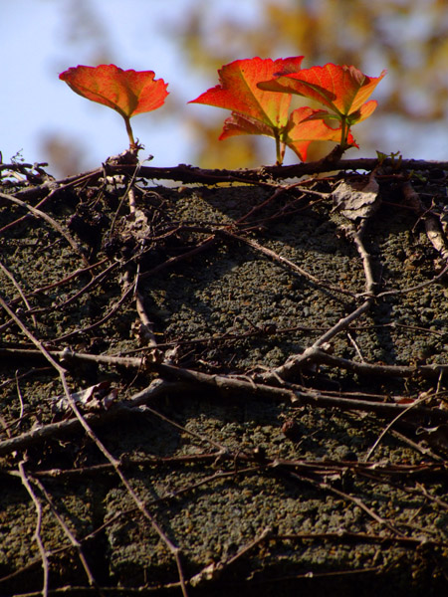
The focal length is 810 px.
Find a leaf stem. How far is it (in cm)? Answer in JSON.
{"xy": [279, 147], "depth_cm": 33.7}
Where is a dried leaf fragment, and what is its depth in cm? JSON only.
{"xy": [356, 199], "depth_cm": 31.9}
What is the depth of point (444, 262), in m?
0.295
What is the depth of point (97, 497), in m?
0.245
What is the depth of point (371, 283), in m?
0.290
